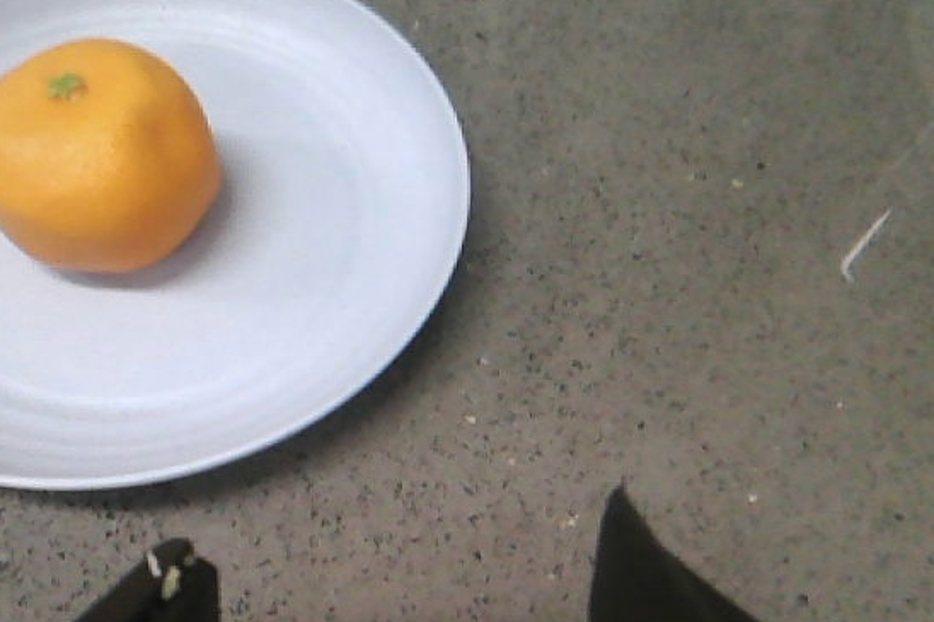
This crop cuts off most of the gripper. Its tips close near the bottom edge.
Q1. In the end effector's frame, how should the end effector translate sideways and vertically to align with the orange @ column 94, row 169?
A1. 0.09 m to the left and 0.04 m up

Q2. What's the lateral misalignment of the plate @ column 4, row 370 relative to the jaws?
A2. 0.12 m to the left

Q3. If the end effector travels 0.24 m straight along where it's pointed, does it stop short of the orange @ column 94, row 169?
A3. no

